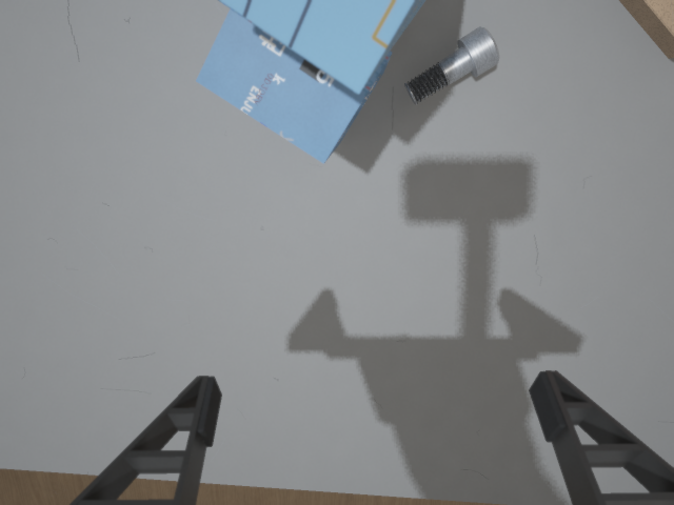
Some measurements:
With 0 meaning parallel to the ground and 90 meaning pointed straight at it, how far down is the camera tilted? 71 deg
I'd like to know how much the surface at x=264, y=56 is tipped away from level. 0 deg
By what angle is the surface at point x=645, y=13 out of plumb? 0 deg
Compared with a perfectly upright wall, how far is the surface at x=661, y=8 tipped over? 89 deg
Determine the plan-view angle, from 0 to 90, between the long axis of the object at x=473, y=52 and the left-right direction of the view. 31 deg
